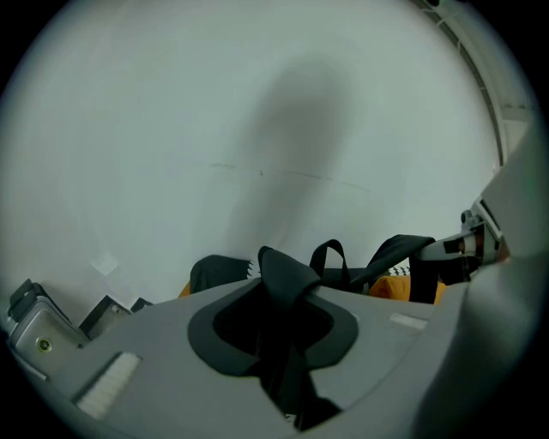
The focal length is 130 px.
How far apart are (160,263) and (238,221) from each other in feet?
1.39

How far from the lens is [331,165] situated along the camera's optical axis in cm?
32.6

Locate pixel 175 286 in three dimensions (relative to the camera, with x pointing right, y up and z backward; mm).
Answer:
(-464, -325, -482)

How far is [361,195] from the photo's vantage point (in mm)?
358

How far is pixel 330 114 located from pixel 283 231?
0.36m

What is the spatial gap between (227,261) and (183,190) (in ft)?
0.86

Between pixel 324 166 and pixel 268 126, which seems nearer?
pixel 268 126

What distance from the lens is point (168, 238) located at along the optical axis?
389 mm

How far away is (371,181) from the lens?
34.2cm

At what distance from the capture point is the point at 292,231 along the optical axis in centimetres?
39.2

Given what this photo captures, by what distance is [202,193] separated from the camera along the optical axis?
0.34 metres

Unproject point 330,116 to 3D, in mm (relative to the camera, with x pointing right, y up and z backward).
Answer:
(151, 273, -276)

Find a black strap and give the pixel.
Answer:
(288, 279)

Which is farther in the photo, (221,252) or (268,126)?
(221,252)

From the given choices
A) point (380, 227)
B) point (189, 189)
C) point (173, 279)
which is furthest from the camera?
point (173, 279)

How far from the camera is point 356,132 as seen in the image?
291 millimetres

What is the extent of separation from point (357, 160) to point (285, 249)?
35.4 centimetres

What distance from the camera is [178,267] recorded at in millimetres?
437
